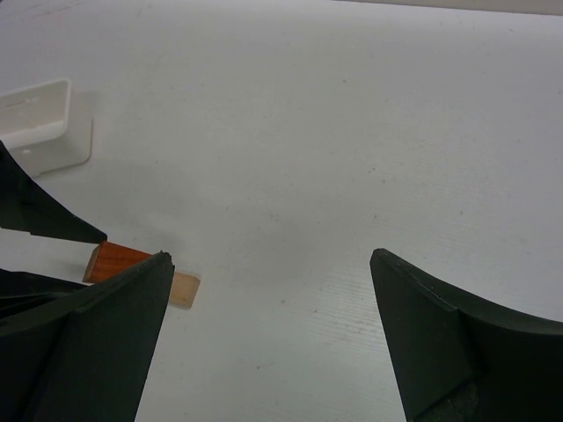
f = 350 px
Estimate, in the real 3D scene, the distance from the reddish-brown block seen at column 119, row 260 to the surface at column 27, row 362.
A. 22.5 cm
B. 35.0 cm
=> A
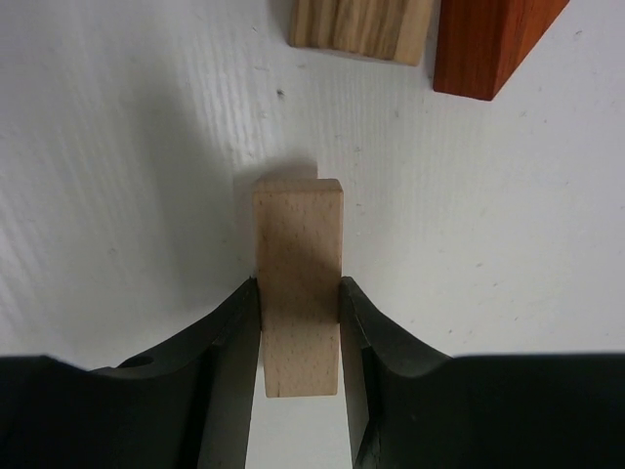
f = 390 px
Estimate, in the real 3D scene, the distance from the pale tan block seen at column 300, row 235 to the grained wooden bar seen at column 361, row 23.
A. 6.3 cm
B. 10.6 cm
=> A
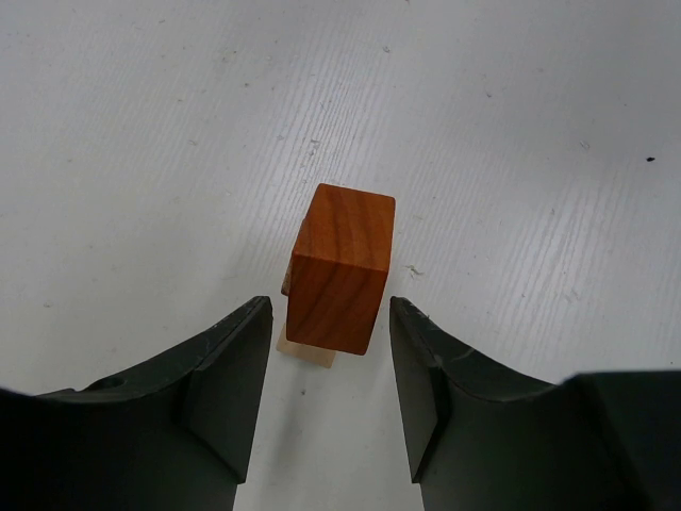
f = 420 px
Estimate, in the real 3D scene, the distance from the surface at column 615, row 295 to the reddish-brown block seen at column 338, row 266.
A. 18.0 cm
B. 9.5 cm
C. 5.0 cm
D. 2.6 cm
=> A
